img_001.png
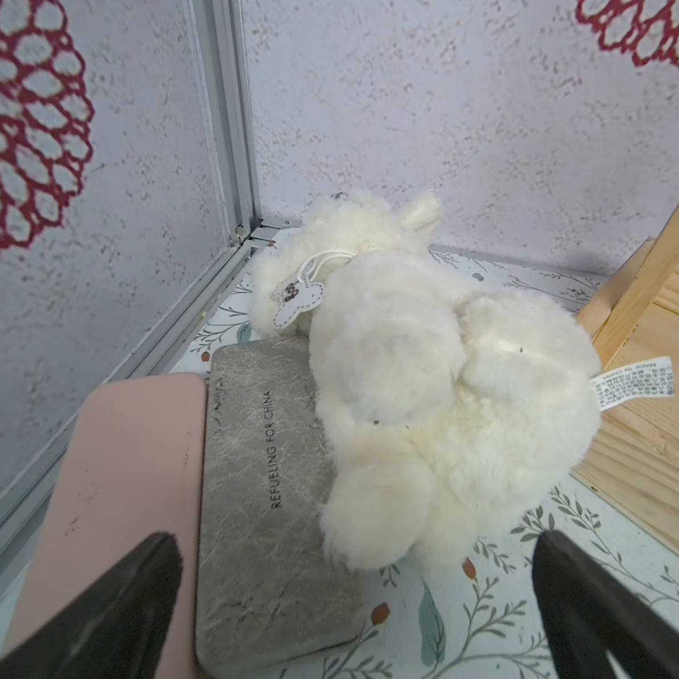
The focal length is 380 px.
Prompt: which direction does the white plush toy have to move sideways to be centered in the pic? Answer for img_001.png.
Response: Left

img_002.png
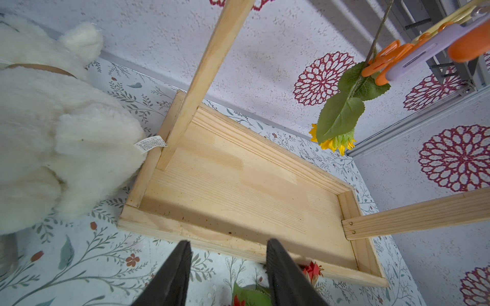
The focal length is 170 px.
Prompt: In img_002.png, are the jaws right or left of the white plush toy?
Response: Right

